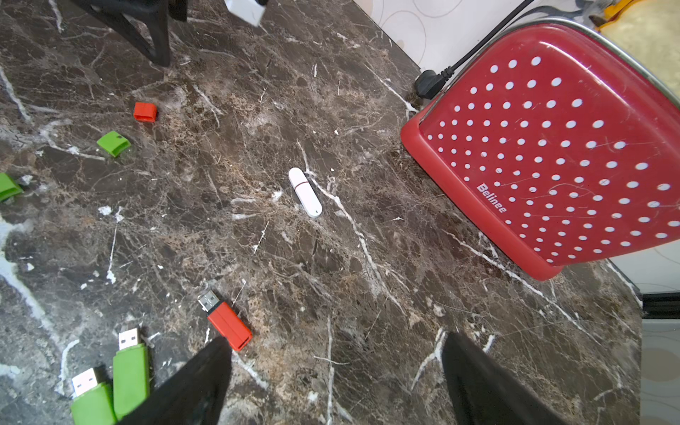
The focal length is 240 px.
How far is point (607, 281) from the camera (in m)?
0.39
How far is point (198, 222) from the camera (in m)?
0.23
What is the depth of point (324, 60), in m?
0.37
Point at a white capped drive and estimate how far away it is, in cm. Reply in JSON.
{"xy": [304, 192], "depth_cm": 26.7}
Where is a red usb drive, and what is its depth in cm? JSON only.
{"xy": [228, 323], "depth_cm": 20.2}
